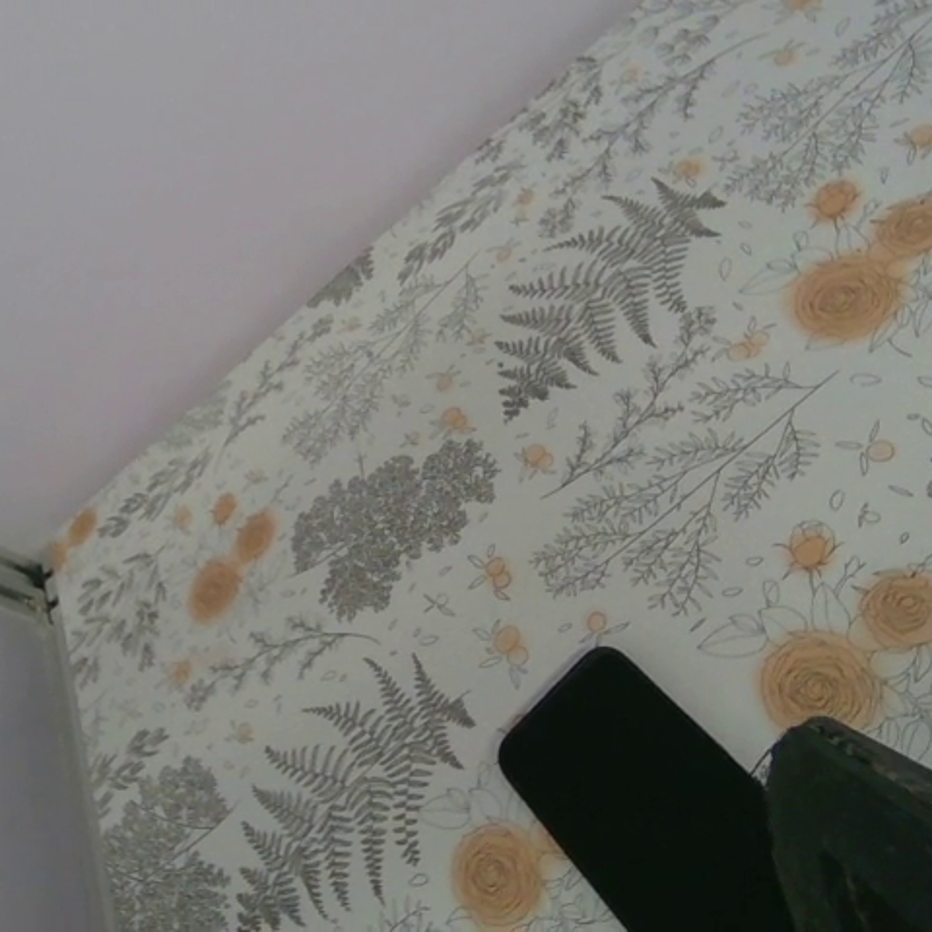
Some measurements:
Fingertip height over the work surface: 265 mm
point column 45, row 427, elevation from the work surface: 62 mm
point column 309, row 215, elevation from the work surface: 41 mm
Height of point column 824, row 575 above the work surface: 0 mm
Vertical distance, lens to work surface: 349 mm
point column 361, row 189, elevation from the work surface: 29 mm
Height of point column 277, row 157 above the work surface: 87 mm
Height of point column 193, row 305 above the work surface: 51 mm
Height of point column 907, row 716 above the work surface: 0 mm
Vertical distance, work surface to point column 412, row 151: 24 mm
